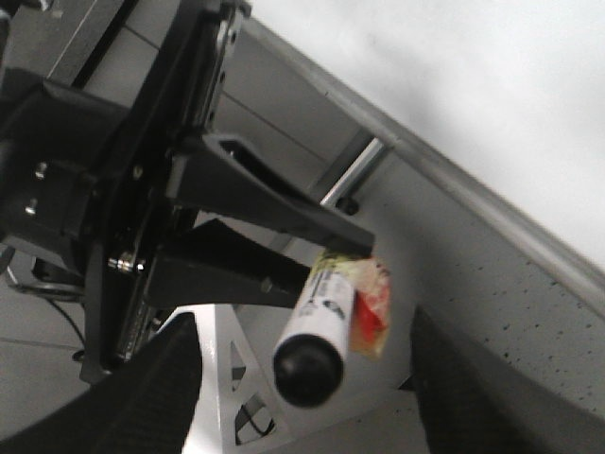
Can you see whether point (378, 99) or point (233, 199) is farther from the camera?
Out of point (378, 99) and point (233, 199), the one further from the camera is point (378, 99).
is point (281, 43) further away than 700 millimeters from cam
no
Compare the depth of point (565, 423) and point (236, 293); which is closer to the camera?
Between point (565, 423) and point (236, 293), the lens is nearest to point (565, 423).
